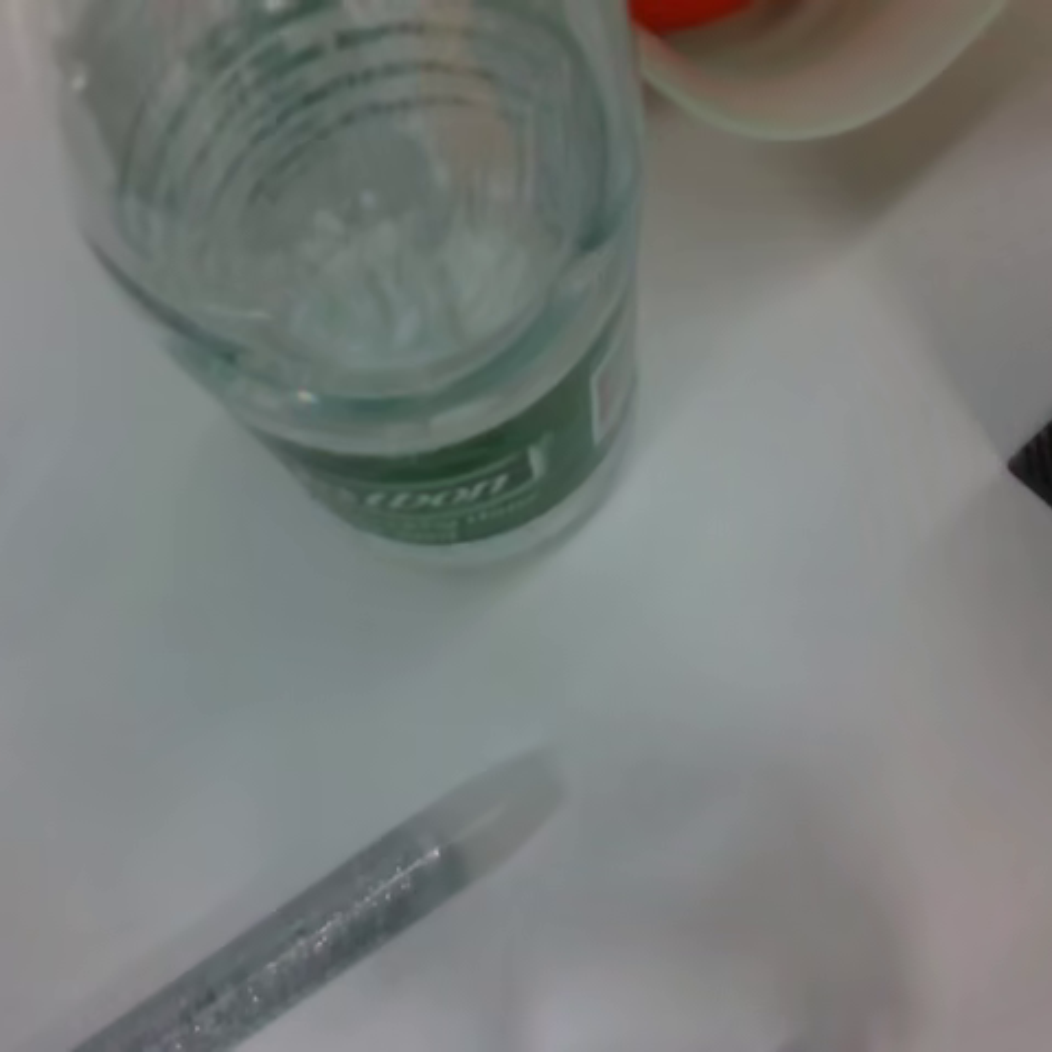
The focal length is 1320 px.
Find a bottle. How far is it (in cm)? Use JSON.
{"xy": [373, 288], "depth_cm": 12.6}
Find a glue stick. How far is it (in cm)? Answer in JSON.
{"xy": [329, 932], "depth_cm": 21.1}
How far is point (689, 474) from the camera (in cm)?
23.0
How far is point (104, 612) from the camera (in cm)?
24.0
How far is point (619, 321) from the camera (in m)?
0.160
